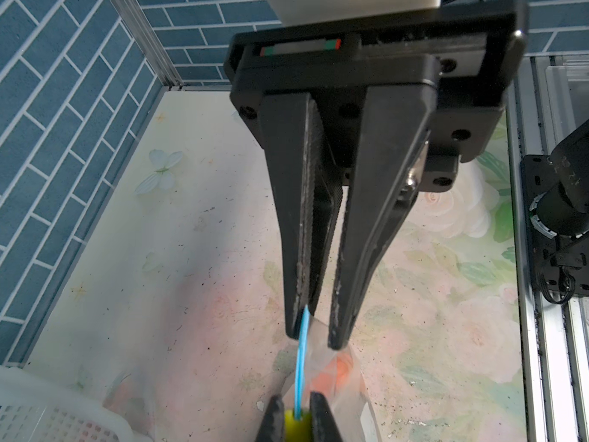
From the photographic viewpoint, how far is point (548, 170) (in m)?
0.433

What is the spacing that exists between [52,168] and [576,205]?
75.1 cm

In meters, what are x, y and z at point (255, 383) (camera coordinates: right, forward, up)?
(-0.053, 0.378, -0.207)

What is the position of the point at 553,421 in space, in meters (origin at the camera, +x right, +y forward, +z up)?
(0.292, 0.309, -0.210)

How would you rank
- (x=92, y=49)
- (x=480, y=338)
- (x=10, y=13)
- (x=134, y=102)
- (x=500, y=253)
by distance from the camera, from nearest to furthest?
(x=480, y=338)
(x=500, y=253)
(x=10, y=13)
(x=92, y=49)
(x=134, y=102)

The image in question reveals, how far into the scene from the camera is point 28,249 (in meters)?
0.472

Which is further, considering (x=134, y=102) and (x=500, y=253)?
(x=134, y=102)

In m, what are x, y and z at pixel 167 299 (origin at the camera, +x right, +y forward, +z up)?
(-0.206, 0.458, -0.120)

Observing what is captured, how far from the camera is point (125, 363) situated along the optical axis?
0.422m

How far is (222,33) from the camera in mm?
635

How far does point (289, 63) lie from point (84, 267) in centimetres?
56.9

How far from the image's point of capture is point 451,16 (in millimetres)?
90

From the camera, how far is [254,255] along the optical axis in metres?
0.466

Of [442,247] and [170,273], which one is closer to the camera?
[442,247]

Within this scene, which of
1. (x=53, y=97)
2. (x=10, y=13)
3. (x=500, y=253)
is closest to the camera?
(x=500, y=253)

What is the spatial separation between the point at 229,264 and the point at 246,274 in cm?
3.4

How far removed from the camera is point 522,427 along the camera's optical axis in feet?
1.017

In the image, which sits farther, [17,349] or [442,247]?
[17,349]

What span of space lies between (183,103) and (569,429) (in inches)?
32.10

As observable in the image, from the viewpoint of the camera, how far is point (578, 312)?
351 millimetres

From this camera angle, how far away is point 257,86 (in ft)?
0.362

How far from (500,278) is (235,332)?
1.233ft

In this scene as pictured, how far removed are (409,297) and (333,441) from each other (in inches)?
14.26
